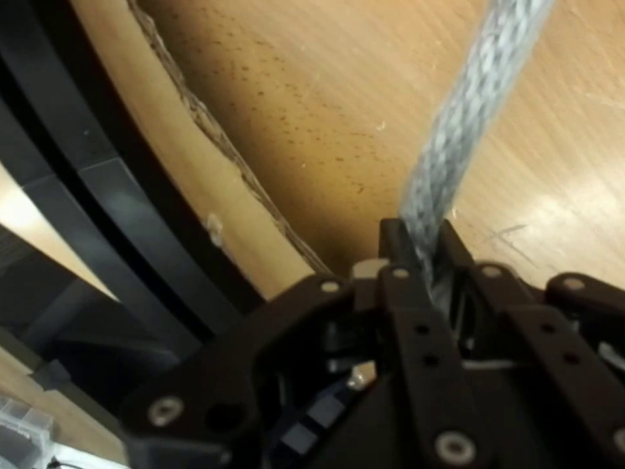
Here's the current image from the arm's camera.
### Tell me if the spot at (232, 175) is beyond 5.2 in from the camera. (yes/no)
yes

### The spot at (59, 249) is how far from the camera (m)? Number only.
0.363

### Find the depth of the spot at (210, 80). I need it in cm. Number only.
24.5

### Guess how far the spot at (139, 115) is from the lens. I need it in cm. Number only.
20.6

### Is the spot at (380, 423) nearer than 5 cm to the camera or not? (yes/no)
no

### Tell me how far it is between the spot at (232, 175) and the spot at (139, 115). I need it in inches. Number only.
1.8

